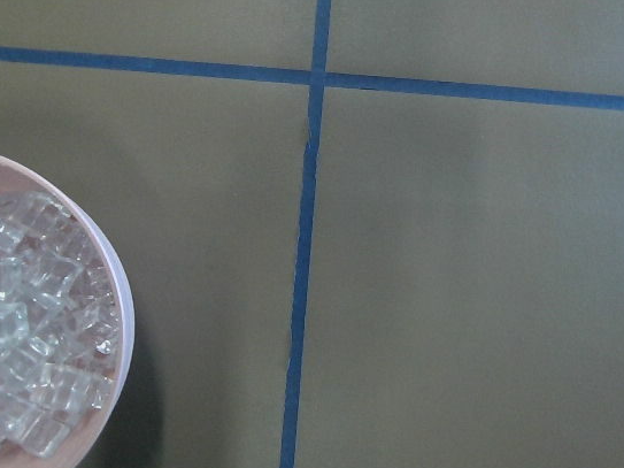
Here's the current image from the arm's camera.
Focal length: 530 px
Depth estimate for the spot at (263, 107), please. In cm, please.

38.1 centimetres.

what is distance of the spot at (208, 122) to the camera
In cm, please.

38.1 centimetres.

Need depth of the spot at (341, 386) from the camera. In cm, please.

37.5 centimetres.

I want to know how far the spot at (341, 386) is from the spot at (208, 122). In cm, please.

21.0 centimetres.

